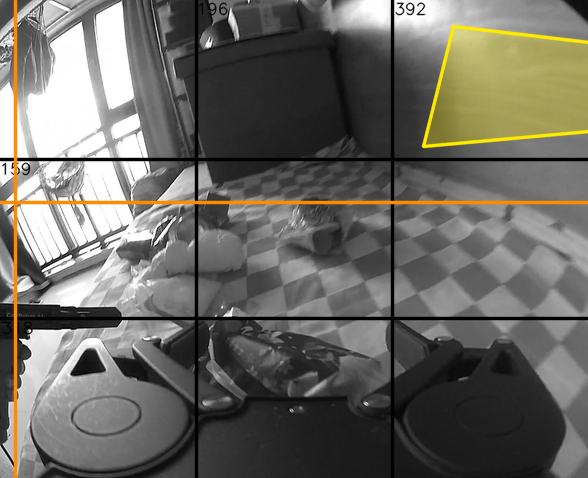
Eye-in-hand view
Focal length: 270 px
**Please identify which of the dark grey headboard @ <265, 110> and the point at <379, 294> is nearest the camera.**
The point at <379, 294>, it seems.

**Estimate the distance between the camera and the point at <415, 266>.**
About 24.9 cm.

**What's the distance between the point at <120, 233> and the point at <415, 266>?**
Approximately 239.4 cm.

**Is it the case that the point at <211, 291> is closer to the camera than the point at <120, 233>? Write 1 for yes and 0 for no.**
1

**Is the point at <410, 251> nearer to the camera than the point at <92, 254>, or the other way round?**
It's the point at <410, 251>.

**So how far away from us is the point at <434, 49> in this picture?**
Somewhere near 25.6 cm.

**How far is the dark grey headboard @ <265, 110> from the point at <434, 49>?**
Roughly 40.1 cm in a straight line.

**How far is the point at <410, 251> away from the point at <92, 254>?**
They're about 253.8 cm apart.

